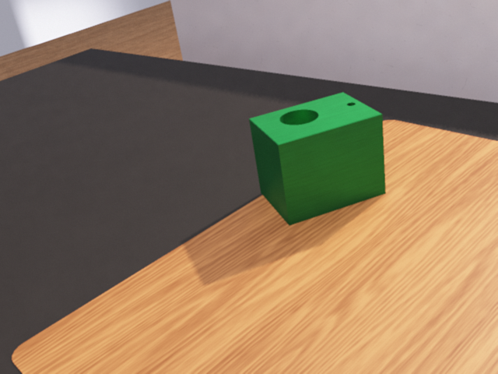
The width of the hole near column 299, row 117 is 3.5 cm.
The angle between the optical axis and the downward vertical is 62°.
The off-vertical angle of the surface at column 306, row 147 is 0°.
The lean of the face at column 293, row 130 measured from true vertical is 90°.
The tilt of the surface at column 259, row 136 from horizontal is 90°.
